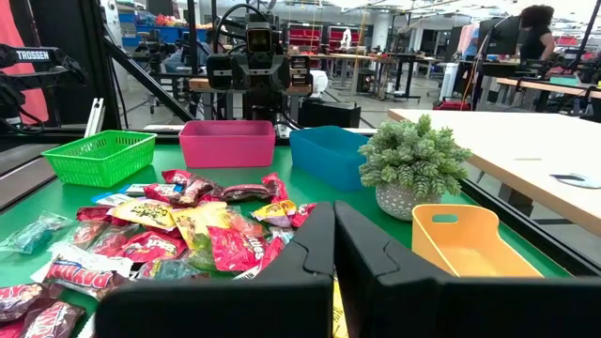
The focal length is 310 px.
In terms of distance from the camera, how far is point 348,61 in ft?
13.964

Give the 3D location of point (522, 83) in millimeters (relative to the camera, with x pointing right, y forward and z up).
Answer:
(1958, 2663, 754)

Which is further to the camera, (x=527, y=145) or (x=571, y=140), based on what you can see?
(x=571, y=140)

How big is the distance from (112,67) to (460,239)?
0.777 m

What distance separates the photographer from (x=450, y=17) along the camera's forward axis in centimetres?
405.6

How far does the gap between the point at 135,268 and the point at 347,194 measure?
34.2 cm

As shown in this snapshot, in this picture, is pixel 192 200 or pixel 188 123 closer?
pixel 192 200

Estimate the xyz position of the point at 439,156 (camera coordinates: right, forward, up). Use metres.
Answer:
(0.185, 0.403, 0.016)

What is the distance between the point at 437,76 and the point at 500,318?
4.985 m

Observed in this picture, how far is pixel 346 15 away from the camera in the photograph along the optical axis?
4.115 meters

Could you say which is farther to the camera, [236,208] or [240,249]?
[236,208]

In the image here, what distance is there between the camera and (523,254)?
1.304 ft

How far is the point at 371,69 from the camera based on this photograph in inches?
170.16

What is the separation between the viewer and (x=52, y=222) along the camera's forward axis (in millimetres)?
390

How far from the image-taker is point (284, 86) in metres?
0.558

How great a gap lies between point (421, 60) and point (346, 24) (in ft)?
3.707

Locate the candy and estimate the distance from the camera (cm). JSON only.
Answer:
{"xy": [188, 234], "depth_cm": 36.6}

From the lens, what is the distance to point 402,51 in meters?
4.242
